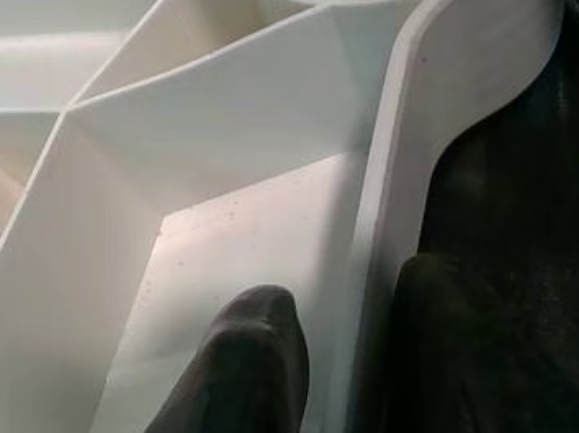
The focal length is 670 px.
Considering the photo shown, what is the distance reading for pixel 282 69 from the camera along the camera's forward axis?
121mm

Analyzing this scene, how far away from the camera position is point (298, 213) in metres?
0.134

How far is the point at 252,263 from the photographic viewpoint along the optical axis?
13.5cm

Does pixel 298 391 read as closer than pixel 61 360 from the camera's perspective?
Yes

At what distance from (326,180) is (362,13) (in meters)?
0.036

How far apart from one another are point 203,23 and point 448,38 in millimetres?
72

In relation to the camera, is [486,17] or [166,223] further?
[166,223]

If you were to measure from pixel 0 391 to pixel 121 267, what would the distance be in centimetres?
3.8

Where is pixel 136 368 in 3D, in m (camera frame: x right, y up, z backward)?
(-0.030, -0.030, -0.131)

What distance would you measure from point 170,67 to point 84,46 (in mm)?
55

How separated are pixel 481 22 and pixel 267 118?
43 mm

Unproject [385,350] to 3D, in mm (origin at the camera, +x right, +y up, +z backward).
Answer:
(13, -19, -92)

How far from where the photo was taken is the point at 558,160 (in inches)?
5.00

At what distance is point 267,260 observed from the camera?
0.133m

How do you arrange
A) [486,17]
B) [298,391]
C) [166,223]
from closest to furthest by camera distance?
[298,391] < [486,17] < [166,223]

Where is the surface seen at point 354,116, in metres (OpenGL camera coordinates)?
(0.012, 0.019, -0.126)

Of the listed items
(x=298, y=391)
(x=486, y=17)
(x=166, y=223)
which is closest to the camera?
(x=298, y=391)

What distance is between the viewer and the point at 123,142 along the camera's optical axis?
13.6cm

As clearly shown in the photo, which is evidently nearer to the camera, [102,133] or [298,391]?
[298,391]

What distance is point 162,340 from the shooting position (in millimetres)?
133

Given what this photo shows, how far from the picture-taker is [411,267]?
0.095 metres

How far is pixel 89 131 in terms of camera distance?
0.133 meters

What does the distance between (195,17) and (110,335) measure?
76 mm
